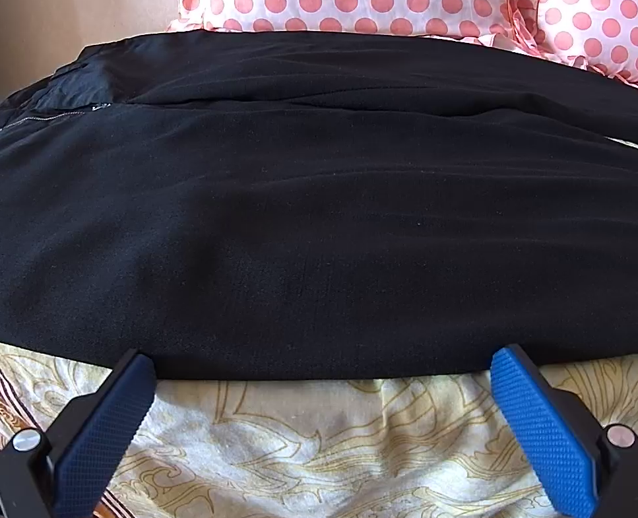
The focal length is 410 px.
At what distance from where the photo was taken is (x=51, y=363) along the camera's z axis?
0.110 m

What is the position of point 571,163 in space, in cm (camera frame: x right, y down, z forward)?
(14.5, -5.3, 19.5)

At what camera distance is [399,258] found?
0.447 ft

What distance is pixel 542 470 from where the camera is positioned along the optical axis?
7.2 centimetres

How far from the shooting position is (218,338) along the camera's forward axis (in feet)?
0.372

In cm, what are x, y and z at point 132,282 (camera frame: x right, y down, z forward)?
(-6.3, 0.8, 12.6)

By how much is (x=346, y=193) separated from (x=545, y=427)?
0.118 m

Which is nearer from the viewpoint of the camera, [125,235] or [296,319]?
[296,319]

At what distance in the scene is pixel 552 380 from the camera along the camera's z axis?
0.102 m

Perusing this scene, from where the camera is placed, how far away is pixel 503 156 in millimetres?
198

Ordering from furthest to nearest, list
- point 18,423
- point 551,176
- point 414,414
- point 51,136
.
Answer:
point 51,136 → point 551,176 → point 18,423 → point 414,414

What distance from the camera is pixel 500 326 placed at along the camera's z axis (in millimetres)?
111

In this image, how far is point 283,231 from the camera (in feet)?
0.485

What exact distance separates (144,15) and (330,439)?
73.1cm

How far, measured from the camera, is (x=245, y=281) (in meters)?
0.129

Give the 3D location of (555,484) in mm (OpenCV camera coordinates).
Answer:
(50, 49, 65)

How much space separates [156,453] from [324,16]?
48.6cm

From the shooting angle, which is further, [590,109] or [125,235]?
[590,109]

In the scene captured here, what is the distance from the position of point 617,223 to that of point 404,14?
15.57 inches

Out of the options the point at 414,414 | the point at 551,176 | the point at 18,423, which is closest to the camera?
the point at 414,414

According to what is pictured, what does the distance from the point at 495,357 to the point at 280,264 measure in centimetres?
7.5

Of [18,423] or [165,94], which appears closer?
[18,423]

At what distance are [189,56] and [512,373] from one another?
394 millimetres
